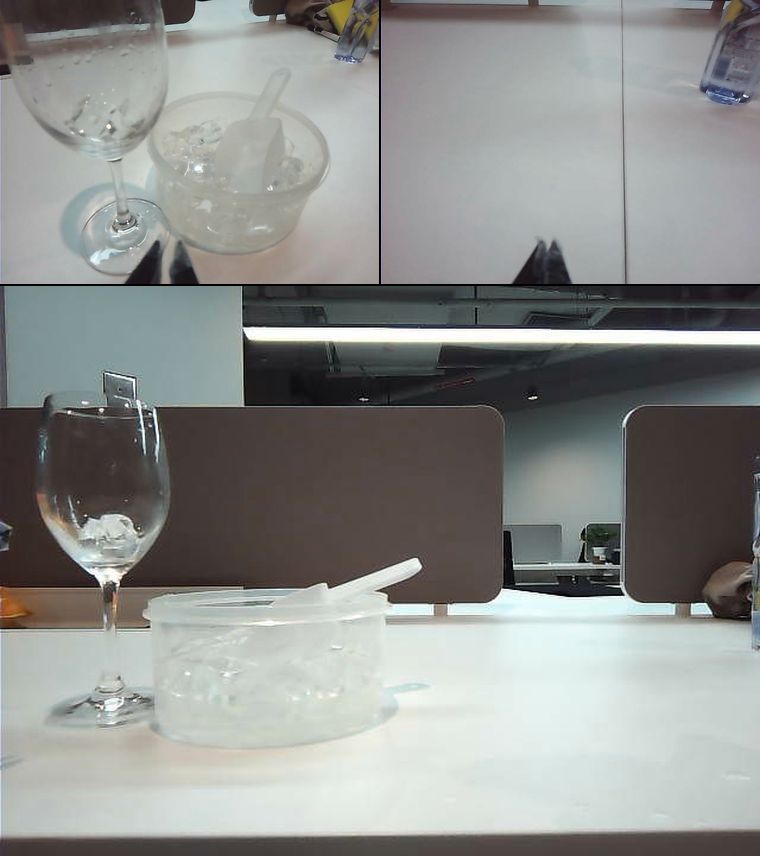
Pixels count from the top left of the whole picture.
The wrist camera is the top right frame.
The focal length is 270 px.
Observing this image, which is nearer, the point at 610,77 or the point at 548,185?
the point at 548,185

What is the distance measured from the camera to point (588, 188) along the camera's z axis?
24.1 centimetres

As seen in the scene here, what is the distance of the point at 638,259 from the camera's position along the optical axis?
19.4 centimetres

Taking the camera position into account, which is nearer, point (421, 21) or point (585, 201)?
point (585, 201)

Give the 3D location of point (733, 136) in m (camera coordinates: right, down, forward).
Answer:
(0.172, -0.006, 0.291)

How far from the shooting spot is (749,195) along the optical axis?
0.766ft

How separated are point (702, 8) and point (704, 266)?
0.599m

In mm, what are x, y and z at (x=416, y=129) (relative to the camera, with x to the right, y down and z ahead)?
(-177, -13, 306)

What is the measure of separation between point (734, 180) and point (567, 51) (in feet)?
1.054

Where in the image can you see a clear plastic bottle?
[733, 60]

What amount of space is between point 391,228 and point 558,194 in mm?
135

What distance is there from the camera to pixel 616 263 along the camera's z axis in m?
0.192

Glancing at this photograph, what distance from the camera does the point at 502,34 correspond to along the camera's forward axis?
512 millimetres

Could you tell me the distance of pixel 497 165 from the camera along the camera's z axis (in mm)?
263

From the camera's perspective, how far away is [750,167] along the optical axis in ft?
0.844

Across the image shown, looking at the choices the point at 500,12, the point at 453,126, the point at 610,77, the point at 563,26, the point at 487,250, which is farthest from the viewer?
the point at 500,12

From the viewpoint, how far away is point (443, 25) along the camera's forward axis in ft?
1.806

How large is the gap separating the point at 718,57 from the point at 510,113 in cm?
25.4
